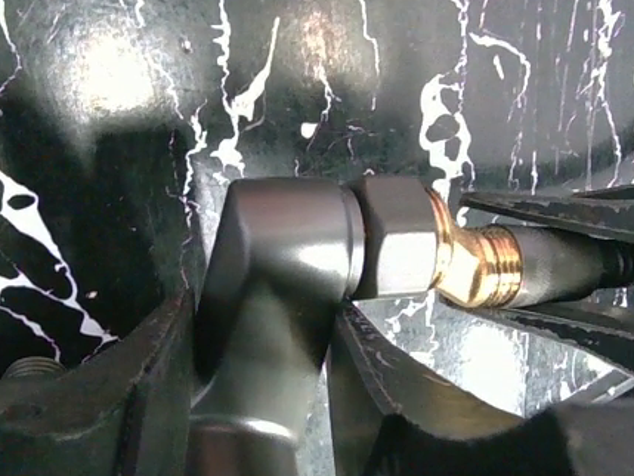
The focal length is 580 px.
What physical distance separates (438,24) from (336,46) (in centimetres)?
4.5

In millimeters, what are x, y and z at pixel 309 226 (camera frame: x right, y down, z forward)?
(-2, -2, 117)

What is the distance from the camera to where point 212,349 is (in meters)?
0.131

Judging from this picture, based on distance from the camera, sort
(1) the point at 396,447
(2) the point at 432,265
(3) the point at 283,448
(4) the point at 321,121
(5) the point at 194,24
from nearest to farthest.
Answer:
(1) the point at 396,447 → (2) the point at 432,265 → (3) the point at 283,448 → (5) the point at 194,24 → (4) the point at 321,121

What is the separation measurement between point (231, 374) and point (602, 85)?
0.232 meters

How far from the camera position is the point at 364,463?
8.9cm

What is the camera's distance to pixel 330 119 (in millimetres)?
206

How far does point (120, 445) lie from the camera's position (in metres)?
0.067

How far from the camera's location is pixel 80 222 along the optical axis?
0.171 metres

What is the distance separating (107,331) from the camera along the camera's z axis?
7.36 inches

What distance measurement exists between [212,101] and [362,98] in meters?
0.058

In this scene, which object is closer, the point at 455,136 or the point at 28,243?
the point at 28,243

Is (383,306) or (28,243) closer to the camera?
(28,243)

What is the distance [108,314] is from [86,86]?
0.073 metres

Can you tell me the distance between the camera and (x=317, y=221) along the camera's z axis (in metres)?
0.118

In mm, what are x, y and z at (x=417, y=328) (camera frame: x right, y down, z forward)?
(45, 41, 263)

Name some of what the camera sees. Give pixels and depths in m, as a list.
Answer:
- brass joint (466, 263): 0.136 m

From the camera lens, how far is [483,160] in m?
0.252
